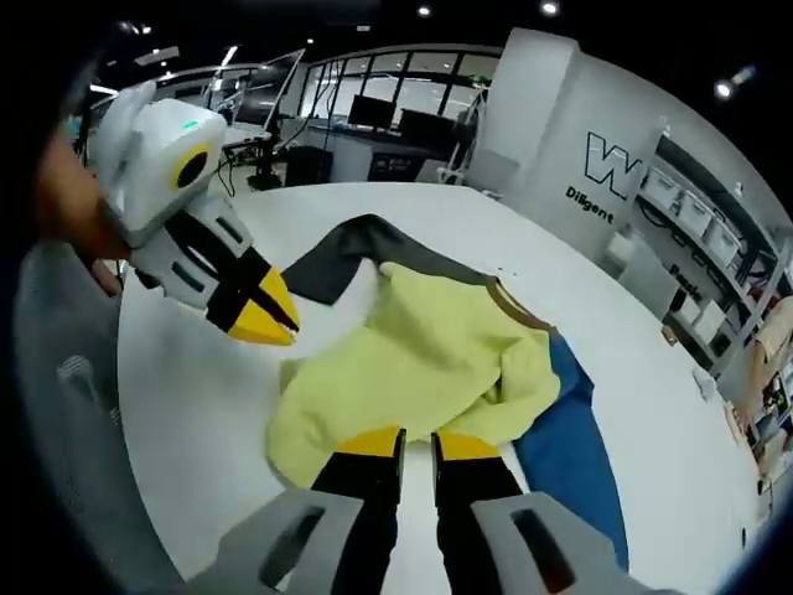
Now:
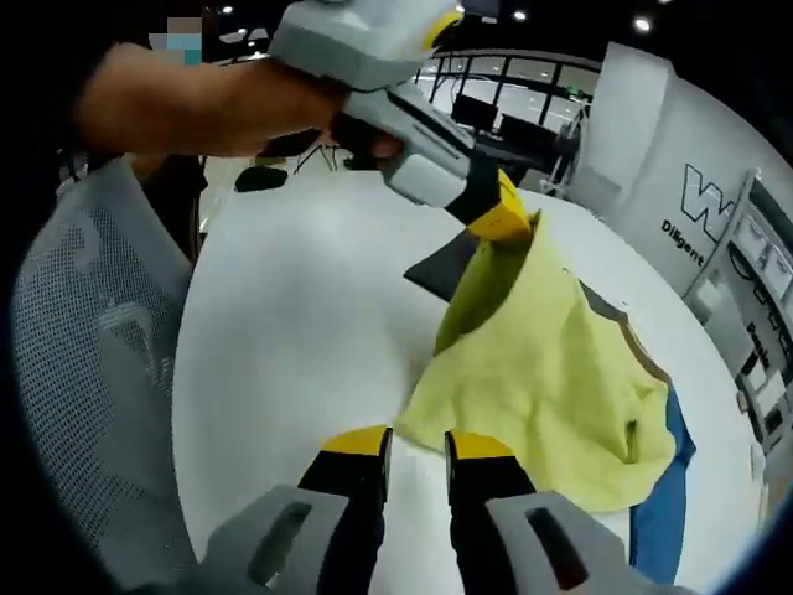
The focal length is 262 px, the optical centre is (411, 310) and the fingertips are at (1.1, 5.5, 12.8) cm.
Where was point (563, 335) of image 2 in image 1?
[425, 309]
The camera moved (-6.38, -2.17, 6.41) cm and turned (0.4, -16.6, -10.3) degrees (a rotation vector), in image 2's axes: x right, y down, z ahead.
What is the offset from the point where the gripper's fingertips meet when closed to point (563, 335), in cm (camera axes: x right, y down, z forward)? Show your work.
Same point in image 1: (425, 309)
Lens distortion: too large to triangulate
Depth: about 21.9 cm
Right of the camera: about 14.4 cm
Down from the camera: about 2.3 cm
Offset = (right, down, depth) - fingertips = (14.4, 2.3, 21.9) - (1.1, 5.5, 12.8) = (13.3, -3.2, 9.1) cm
Between the fingers? no
